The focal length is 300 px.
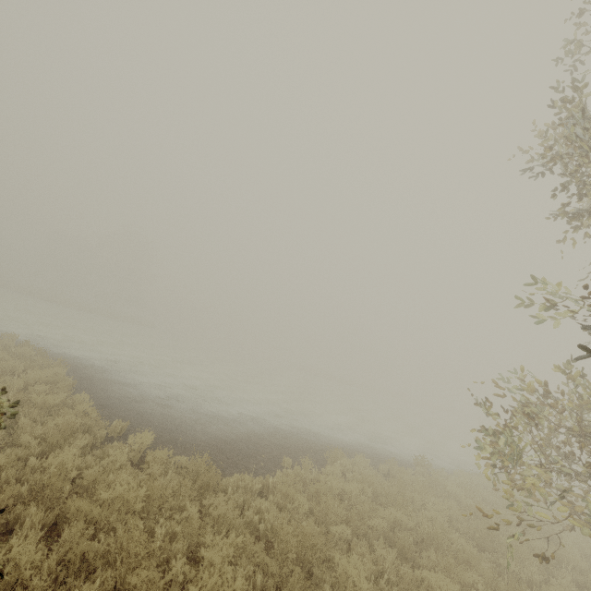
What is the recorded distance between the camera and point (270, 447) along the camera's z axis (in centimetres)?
1084

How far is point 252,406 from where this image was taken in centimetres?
1662

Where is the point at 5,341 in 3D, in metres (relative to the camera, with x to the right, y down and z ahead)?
(-12.26, 1.93, 12.48)

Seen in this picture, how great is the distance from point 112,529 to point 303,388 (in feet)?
99.0

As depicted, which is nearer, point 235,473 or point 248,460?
point 235,473

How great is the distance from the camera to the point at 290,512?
6.63m

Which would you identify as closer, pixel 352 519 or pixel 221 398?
pixel 352 519

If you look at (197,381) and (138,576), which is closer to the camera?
(138,576)

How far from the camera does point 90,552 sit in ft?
12.4

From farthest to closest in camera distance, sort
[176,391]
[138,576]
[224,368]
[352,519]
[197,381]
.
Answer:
1. [224,368]
2. [197,381]
3. [176,391]
4. [352,519]
5. [138,576]

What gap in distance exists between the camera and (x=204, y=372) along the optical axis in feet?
79.0

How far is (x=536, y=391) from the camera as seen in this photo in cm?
627

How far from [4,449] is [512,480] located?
10.0 metres

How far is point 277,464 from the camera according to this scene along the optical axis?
9.45 metres

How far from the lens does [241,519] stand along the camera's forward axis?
18.7 feet

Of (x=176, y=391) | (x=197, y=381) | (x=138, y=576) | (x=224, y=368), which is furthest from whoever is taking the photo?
(x=224, y=368)
